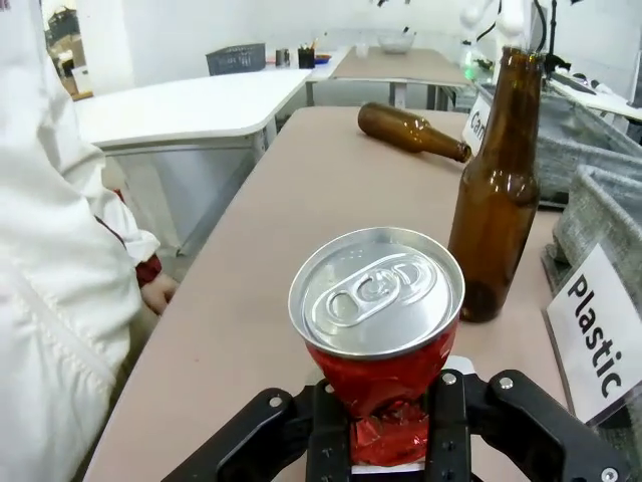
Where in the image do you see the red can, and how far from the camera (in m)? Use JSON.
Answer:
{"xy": [376, 321], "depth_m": 0.090}

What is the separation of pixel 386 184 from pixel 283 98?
0.497 metres

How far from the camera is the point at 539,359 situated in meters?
0.224

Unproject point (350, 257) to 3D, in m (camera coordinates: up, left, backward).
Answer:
(-0.003, -0.009, -0.108)

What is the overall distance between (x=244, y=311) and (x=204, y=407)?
3.38 inches

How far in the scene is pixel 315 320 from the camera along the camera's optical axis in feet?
0.310

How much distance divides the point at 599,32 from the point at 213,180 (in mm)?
3352

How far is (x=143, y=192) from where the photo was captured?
1644 mm

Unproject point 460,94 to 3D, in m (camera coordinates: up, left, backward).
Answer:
(0.651, -0.602, -1.398)

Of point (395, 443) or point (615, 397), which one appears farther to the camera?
point (615, 397)

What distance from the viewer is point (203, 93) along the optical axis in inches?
36.66

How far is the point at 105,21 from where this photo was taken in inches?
45.07

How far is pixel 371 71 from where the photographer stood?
1446mm

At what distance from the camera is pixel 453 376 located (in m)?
0.102

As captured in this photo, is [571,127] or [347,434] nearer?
[347,434]

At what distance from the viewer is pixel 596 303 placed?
0.196 m

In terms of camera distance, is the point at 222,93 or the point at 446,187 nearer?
the point at 446,187

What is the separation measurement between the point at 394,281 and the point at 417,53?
2.237 m
